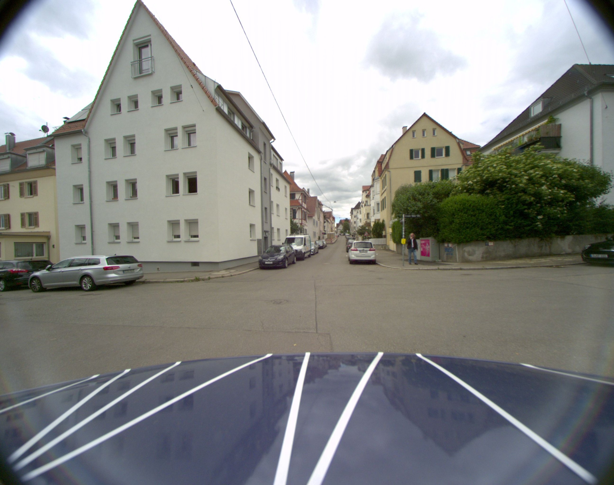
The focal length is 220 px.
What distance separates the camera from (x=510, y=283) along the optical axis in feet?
22.3

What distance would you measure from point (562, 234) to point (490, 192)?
184 inches

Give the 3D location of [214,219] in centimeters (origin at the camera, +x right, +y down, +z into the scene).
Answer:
(-543, -147, 1248)

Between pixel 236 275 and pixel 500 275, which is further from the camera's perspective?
pixel 236 275

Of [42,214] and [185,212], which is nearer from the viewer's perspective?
[185,212]

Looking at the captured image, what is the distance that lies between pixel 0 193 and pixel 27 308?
2833 centimetres

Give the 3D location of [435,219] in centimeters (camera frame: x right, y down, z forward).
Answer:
(761, -152, 1294)

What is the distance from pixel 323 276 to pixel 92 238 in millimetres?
16178

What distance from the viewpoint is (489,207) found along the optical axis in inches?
429

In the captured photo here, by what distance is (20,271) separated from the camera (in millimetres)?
10156

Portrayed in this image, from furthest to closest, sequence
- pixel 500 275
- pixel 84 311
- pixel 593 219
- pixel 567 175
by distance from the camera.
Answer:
pixel 593 219, pixel 567 175, pixel 500 275, pixel 84 311

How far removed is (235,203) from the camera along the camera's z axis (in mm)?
14529

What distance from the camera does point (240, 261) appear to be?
1526 cm

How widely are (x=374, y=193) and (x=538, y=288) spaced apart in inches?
1339

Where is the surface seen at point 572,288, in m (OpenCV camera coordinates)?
(7.24, 1.19, 5.90)

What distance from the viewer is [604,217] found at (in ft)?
36.1

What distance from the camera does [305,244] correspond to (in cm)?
1932

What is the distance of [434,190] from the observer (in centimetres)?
1301

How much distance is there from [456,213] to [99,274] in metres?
16.5

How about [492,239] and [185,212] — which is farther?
[185,212]

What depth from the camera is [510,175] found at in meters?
11.0

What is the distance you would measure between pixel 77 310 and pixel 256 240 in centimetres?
1195

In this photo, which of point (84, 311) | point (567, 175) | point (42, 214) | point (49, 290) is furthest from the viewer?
point (42, 214)
